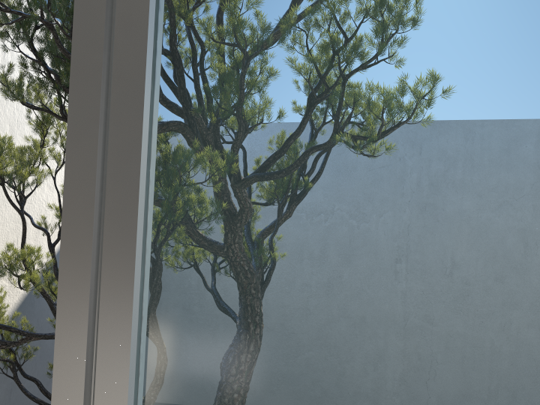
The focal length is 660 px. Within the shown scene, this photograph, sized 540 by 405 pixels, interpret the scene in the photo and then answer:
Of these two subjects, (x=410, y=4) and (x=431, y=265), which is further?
(x=410, y=4)

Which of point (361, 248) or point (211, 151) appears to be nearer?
point (361, 248)

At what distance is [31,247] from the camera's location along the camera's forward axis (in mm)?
2921

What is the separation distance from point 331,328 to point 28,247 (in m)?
2.83

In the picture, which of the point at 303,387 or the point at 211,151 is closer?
the point at 303,387

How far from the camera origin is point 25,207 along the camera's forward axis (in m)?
4.41

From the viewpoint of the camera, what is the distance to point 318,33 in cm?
34

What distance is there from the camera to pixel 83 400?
1.06 ft

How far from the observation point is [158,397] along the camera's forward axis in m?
0.33

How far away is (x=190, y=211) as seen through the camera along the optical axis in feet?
1.11

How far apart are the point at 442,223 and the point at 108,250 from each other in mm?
163

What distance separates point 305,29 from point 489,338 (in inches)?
6.8

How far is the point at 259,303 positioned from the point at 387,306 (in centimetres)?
6

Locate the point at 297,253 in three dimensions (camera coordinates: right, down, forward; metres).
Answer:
(0.01, 0.03, 0.33)

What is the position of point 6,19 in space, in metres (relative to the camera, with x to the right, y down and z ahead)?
(-1.01, -0.70, 2.57)

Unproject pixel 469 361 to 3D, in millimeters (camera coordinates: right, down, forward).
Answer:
(91, 73, 304)

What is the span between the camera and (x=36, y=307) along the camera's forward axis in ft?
14.9

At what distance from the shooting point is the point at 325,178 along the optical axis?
33 centimetres

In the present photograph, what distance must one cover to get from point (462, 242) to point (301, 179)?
0.08 meters

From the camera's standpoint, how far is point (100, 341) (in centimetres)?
32
